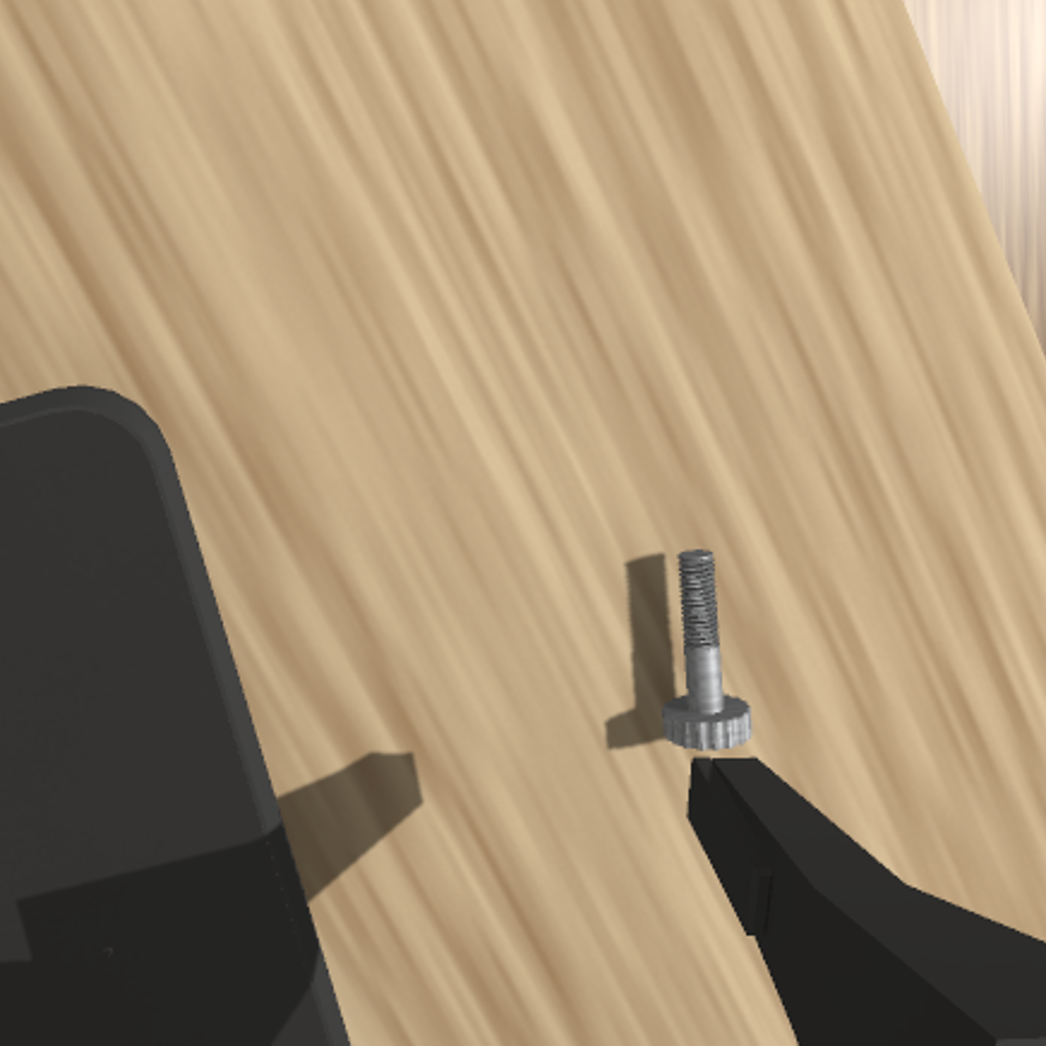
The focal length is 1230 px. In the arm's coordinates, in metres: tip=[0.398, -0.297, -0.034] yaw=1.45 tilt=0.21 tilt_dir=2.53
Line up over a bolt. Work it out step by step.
Bolt: pixel (704, 699)
Where the gripper would land: (293, 705)
Gap right in the picture ≈ 0.045 m
Gap up in the picture ≈ -0.001 m
Picture right, in the arm's axes = (cos(yaw), sin(yaw)) = (cos(1.45), sin(1.45)) = (0.121, 0.993)
Picture up, in the arm's axes = (-sin(yaw), cos(yaw)) = (-0.993, 0.121)
Move = gap right × picture right + gap up × picture up = 0.045 × (0.121, 0.993) + (-0.001) × (-0.993, 0.121) = (0.006, 0.045) m
Target = tip + move = (0.398, -0.297) + (0.006, 0.045) = (0.404, -0.252) m
Length of the move = √(0.006² + 0.045²) = 0.045 m
Lined up before moving (within 0.02 m)? 0.045 ≥ 0.02, so no
